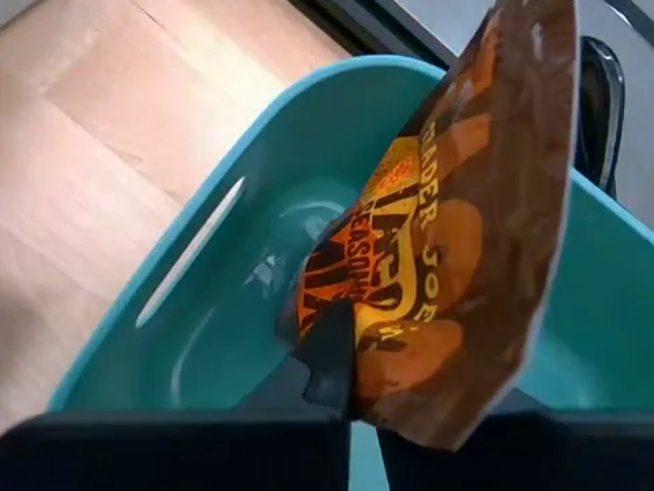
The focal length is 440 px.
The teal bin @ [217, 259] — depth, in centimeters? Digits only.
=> 16.6
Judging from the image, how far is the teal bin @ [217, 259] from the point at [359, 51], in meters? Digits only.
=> 0.111
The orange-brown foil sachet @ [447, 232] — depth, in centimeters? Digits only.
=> 7.3
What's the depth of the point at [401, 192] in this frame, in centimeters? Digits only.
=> 9.1
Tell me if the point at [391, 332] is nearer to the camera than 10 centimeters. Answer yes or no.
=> yes
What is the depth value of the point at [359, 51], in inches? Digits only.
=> 7.7
